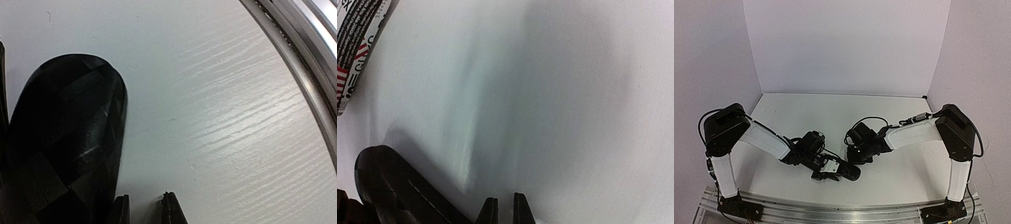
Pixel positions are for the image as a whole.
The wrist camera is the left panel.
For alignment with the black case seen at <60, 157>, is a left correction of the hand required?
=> yes
